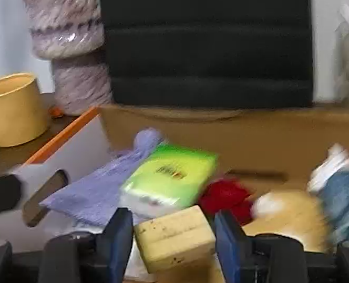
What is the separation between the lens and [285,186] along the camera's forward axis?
0.35m

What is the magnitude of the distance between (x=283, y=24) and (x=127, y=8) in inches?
7.24

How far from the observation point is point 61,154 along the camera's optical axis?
13.36 inches

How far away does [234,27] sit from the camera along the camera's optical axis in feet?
1.34

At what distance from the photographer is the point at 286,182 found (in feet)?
1.16

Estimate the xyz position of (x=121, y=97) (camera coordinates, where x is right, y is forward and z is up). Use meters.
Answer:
(-0.068, 0.500, 0.057)

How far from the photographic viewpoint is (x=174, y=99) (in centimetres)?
47.6

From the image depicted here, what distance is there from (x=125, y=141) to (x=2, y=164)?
0.18 metres

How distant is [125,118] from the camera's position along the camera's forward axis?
0.39 meters

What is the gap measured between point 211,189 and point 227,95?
192 millimetres

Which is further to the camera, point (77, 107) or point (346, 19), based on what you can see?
point (77, 107)

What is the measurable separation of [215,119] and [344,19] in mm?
252

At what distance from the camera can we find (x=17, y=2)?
25.65 inches

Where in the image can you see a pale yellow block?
(175, 238)

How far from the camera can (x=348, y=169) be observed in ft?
0.75

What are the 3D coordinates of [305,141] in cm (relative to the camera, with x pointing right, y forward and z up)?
(11.5, 33.0, -0.1)

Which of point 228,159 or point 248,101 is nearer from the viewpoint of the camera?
point 228,159

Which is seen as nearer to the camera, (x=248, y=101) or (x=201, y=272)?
(x=201, y=272)
